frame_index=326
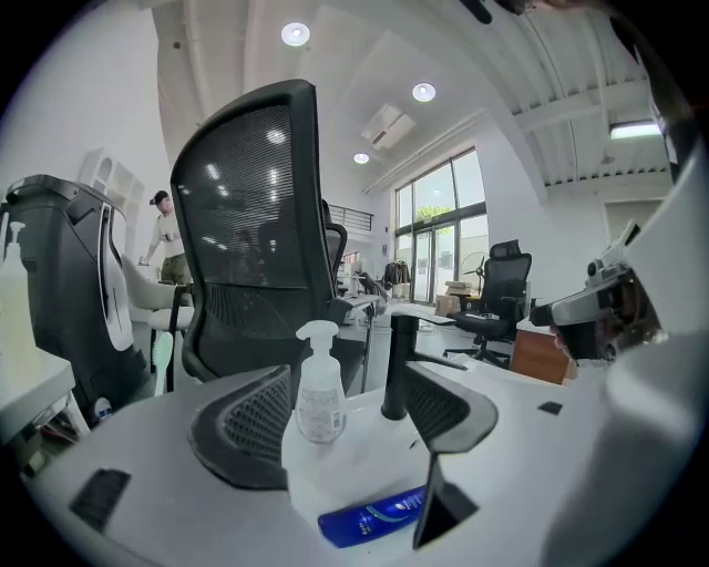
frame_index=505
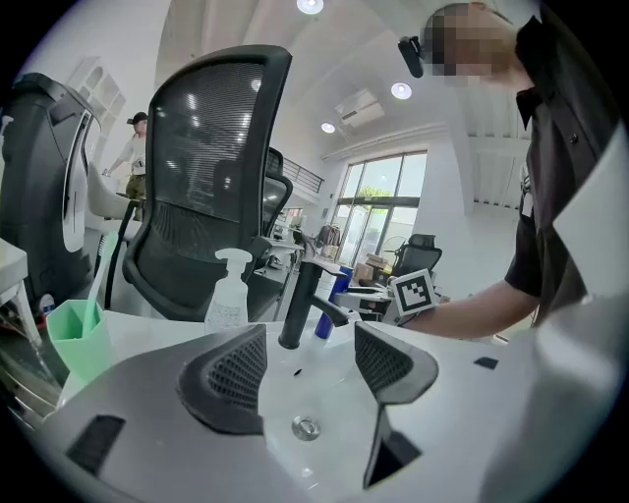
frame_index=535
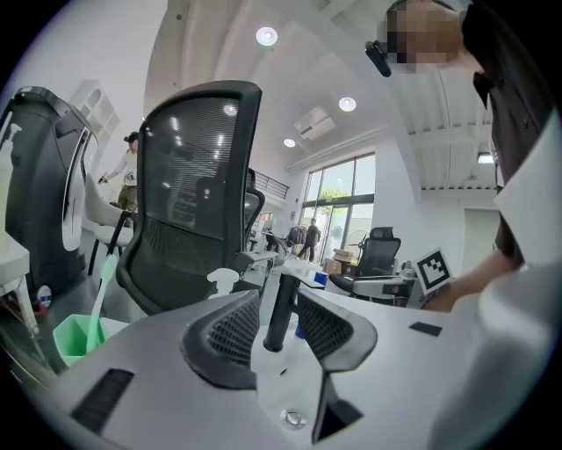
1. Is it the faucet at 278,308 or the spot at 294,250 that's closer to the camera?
The faucet at 278,308 is in front.
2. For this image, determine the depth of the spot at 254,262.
The camera is 0.27 metres from the spot at 254,262.
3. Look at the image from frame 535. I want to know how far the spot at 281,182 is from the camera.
The spot at 281,182 sits about 6.73 metres away.
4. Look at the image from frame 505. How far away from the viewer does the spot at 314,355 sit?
Roughly 0.26 metres from the viewpoint.
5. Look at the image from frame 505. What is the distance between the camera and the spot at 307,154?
Around 5.66 metres.
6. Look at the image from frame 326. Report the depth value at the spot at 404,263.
Estimated at 5.36 metres.
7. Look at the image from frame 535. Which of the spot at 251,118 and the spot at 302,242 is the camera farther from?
The spot at 302,242 is deeper.
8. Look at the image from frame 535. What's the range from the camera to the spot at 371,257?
Somewhere near 1.40 metres.
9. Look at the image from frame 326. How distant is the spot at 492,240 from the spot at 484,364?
About 3.73 metres apart.
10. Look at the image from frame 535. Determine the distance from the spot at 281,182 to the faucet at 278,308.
Around 6.93 metres.
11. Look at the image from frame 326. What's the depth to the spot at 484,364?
I'd estimate 0.37 metres.
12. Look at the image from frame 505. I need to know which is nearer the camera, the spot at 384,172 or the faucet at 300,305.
The faucet at 300,305.
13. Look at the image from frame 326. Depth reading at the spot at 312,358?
Approximately 0.18 metres.
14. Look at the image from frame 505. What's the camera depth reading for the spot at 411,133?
Approximately 3.14 metres.
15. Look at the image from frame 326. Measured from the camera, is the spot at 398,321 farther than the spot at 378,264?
No
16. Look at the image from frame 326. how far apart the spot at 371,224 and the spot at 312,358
I'd say 7.13 metres.
